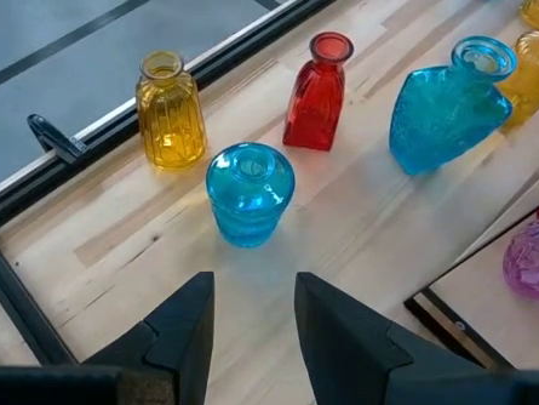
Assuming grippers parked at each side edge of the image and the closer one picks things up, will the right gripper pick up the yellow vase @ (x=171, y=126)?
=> No
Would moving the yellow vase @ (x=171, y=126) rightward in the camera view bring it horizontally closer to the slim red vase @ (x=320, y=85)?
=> Yes
